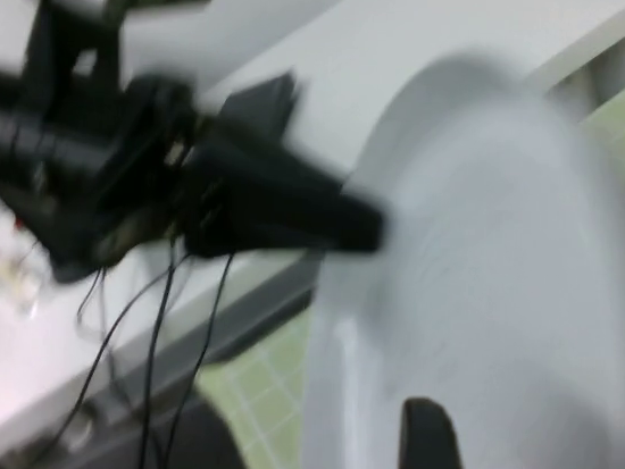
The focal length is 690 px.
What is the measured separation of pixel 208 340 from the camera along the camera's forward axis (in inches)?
30.37

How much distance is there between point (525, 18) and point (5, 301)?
0.810 m

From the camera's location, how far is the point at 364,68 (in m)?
1.021

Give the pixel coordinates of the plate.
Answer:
[509,258]

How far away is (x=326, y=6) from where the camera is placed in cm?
146.4

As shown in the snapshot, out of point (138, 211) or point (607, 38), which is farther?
point (607, 38)

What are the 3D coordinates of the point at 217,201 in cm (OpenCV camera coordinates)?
(-3.5, -1.2, 25.2)

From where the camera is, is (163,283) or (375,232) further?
(163,283)

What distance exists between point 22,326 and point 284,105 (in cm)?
46.4

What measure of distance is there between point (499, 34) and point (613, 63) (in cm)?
14.4

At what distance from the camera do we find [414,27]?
41.54 inches

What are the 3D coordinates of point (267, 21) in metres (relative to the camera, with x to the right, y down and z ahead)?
(-0.091, -0.432, 1.421)

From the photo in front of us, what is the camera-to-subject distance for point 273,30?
1432mm

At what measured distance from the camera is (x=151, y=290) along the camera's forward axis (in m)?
0.815

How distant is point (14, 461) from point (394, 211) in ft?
2.311

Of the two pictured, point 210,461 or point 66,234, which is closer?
point 66,234

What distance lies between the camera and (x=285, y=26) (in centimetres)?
144.1

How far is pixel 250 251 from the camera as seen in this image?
10.34 inches
